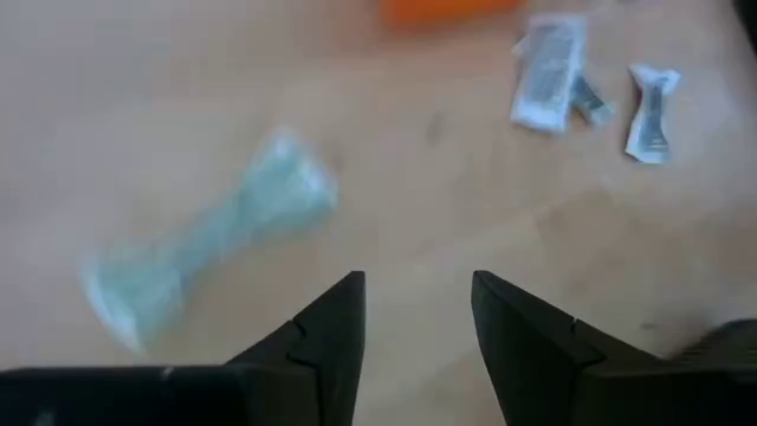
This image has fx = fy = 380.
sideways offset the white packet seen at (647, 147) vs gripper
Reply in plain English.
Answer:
My estimate is 5.4 in right.
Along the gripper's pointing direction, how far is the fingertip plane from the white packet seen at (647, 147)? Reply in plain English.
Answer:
Still 4.5 in.
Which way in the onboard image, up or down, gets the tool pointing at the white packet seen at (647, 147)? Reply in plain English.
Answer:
Go up to aim at the white packet seen at (647, 147).
